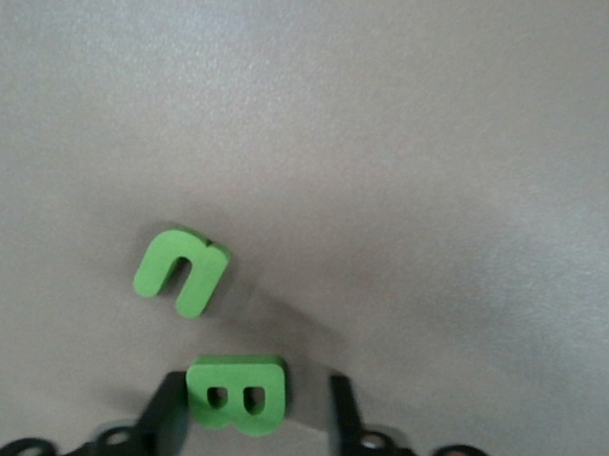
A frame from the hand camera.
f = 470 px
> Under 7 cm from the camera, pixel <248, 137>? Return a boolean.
false
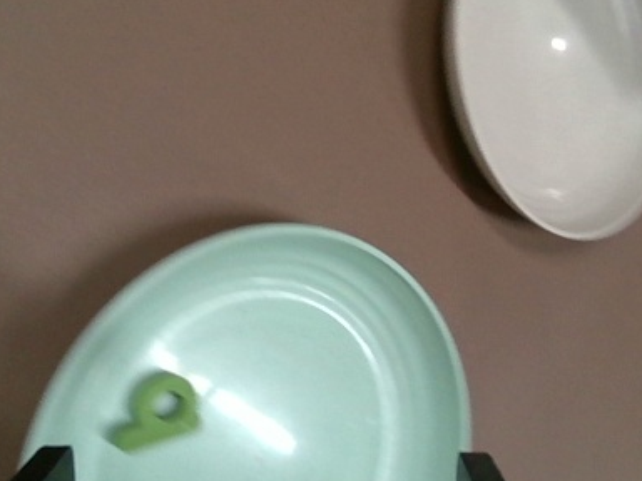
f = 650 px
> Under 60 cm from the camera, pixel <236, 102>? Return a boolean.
true
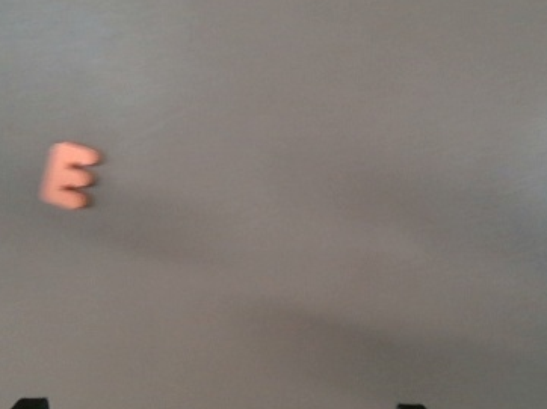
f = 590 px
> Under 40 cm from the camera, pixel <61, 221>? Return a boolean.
true
